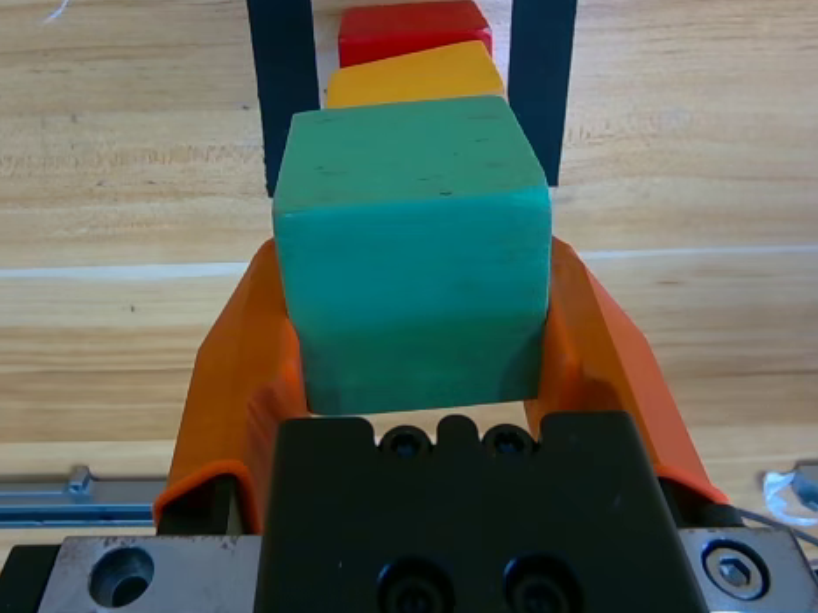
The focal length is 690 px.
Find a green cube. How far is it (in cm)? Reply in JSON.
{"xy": [409, 249], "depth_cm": 11.0}
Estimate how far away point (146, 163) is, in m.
0.240
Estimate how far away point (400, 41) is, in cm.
18.8
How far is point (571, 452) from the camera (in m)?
0.079
